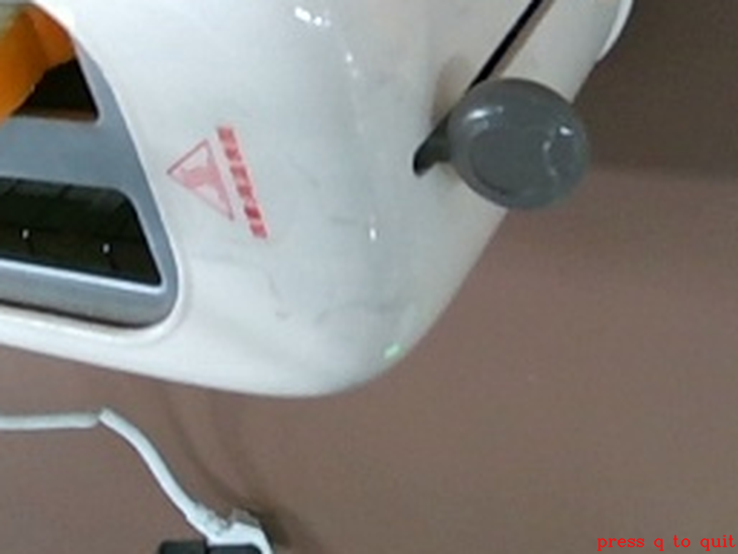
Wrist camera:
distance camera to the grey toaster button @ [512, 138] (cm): 18
